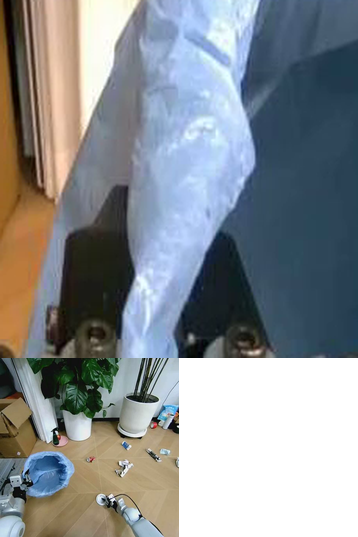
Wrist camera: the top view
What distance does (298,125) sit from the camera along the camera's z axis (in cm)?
20.8

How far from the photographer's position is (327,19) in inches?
5.77

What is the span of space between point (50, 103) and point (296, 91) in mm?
804

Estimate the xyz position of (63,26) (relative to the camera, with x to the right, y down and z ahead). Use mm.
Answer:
(-207, -204, 886)

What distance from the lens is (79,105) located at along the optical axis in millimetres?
903

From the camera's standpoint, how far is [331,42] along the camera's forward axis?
0.154 metres

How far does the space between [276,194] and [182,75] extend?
128 millimetres

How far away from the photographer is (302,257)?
23.5 cm

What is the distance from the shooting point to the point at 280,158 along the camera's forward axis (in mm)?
213

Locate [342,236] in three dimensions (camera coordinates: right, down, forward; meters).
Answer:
(0.070, 0.019, 0.233)

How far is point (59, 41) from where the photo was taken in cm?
89.5

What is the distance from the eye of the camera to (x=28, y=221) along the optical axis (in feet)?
3.198

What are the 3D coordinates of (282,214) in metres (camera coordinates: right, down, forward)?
(0.043, 0.012, 0.226)

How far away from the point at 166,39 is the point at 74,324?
4.6 centimetres

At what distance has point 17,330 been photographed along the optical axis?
755 mm
